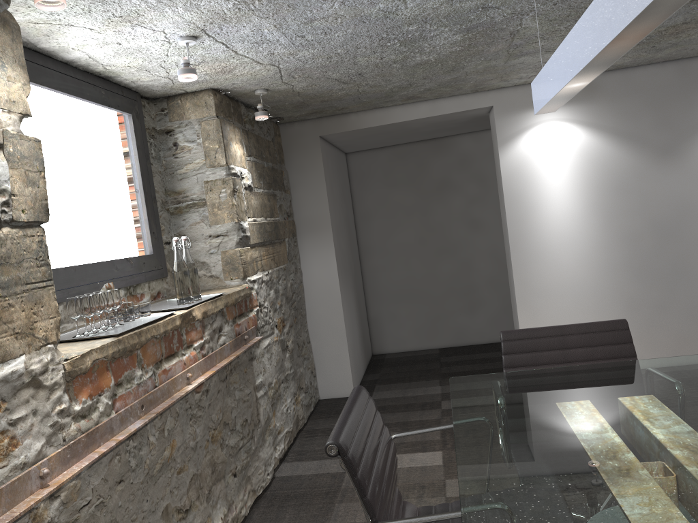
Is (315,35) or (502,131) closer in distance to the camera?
(315,35)

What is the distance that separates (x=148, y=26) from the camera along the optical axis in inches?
87.9

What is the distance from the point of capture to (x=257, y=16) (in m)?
2.27

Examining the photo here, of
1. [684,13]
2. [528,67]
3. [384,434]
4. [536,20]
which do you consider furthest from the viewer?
[528,67]

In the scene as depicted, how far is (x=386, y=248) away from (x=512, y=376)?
3796mm

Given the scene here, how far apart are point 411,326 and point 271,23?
4.02m

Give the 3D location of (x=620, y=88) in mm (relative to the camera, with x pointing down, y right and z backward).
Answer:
(-1215, 1902, -4233)

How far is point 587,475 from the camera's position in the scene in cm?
134

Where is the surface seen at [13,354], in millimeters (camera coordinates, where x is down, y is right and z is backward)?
(230, -829, -1496)

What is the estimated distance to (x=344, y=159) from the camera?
228 inches

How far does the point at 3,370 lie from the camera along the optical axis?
145 cm

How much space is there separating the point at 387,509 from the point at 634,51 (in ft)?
11.0

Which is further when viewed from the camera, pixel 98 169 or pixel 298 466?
pixel 298 466

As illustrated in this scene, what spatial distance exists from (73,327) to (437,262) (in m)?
4.02

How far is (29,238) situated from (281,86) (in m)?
2.08

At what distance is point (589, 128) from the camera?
14.0 feet

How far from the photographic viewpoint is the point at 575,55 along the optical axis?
1.50 m

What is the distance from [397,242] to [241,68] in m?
3.21

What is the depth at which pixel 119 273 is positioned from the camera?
272 cm

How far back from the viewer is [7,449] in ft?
4.66

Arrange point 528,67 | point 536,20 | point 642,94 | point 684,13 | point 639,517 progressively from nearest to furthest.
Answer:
point 639,517, point 536,20, point 684,13, point 528,67, point 642,94

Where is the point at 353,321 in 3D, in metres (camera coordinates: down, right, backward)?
(0.50, 0.04, -5.09)

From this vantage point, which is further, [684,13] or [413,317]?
[413,317]
